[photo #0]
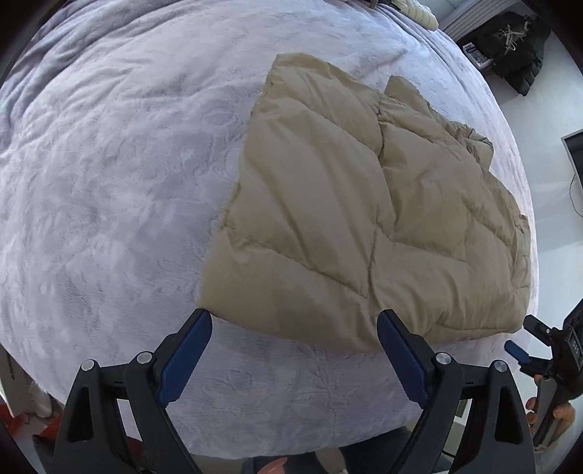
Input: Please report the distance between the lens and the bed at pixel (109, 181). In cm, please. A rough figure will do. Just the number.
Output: 17
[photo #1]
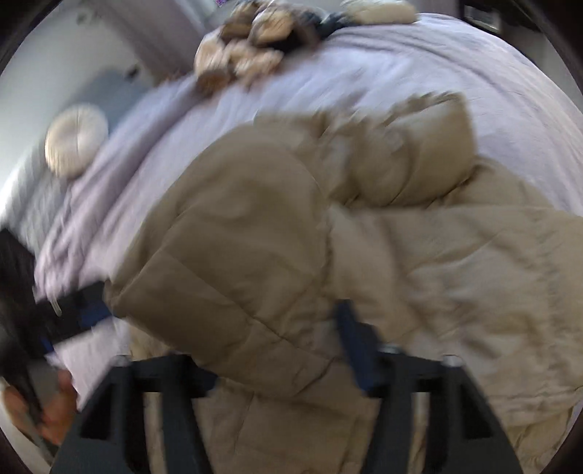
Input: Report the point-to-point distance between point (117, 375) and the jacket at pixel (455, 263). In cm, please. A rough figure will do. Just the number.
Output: 23
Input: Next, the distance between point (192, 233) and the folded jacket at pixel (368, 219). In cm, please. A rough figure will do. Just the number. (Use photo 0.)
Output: 14
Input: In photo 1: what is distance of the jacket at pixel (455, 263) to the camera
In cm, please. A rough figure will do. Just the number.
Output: 15
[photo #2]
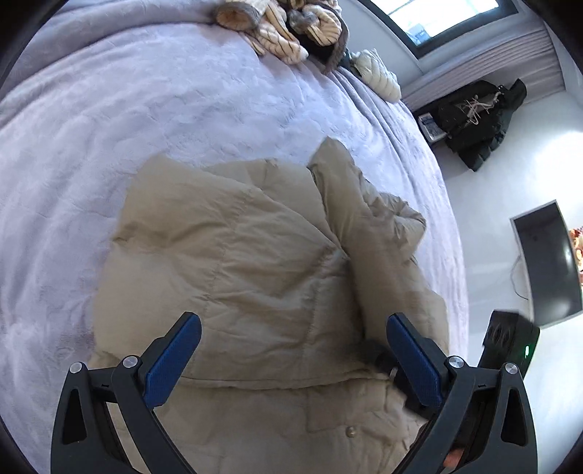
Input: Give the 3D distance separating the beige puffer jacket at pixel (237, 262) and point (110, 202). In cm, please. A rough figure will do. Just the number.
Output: 14
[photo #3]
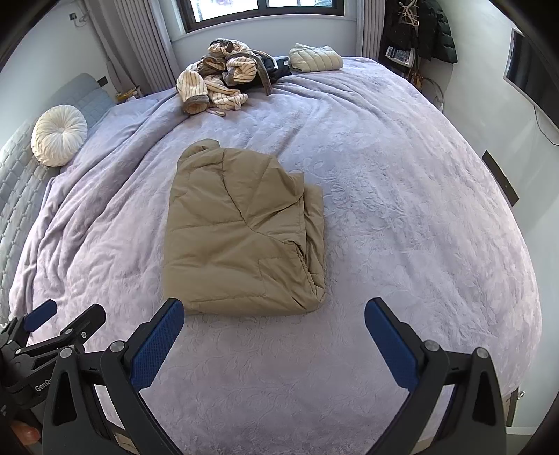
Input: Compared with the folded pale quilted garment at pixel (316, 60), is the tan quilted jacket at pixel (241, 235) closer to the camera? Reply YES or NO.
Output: YES
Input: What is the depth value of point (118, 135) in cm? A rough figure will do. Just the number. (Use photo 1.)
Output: 73
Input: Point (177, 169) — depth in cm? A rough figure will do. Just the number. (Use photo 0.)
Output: 20
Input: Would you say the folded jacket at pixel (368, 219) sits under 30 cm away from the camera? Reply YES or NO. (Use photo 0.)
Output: YES
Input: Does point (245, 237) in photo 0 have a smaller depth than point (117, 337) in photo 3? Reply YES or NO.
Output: YES
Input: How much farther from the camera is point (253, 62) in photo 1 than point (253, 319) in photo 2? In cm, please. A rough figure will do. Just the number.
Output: 25
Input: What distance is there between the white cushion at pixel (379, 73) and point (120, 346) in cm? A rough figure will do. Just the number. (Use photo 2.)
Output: 107
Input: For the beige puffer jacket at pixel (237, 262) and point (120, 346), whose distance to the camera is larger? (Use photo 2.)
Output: beige puffer jacket at pixel (237, 262)
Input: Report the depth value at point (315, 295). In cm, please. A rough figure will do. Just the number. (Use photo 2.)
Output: 22
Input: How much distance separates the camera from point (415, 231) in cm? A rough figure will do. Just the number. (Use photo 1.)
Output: 17
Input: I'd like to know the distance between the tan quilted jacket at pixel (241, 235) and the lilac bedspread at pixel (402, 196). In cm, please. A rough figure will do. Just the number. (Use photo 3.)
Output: 38
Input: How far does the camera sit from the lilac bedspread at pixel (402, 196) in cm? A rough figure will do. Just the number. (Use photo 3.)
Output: 44
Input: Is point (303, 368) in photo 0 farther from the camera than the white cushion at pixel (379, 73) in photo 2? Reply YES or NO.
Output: NO
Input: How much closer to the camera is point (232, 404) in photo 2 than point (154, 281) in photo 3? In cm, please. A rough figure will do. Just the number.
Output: 26
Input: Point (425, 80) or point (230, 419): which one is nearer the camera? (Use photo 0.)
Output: point (230, 419)
